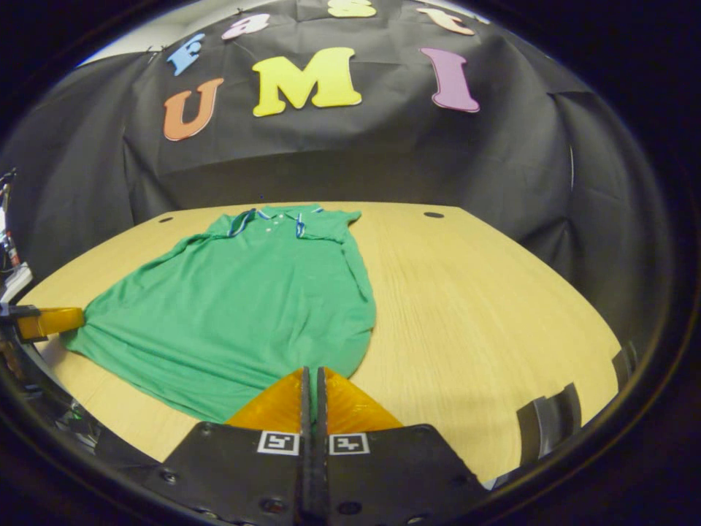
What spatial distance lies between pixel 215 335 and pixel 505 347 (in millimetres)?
290

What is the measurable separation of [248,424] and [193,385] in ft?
0.38

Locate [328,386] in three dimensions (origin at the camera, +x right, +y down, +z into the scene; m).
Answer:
(-0.010, 0.078, 0.114)

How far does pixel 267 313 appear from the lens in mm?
231

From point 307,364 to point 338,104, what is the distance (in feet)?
2.39

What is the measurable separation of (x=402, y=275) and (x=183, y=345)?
0.909 ft

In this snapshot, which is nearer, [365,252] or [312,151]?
[365,252]

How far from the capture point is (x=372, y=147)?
604 mm

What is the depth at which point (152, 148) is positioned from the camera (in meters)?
0.59

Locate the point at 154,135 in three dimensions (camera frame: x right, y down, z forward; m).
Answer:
(-0.784, -0.632, 0.560)

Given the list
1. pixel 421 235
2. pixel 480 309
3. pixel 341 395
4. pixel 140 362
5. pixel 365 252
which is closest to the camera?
pixel 341 395

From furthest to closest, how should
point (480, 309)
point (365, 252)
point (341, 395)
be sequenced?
point (365, 252) > point (480, 309) > point (341, 395)

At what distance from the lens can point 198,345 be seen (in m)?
0.17

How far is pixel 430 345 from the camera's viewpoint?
0.631 feet

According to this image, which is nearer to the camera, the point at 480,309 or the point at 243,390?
the point at 243,390

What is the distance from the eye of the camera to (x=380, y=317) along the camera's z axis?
0.754 ft

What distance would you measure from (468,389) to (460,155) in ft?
2.27

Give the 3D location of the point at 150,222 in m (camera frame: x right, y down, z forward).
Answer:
(-0.725, -0.181, 0.608)

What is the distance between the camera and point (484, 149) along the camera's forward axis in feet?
1.80

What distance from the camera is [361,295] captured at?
264mm

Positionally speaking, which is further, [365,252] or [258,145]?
[258,145]

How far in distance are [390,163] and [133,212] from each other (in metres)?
1.07

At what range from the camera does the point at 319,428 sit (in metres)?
0.07
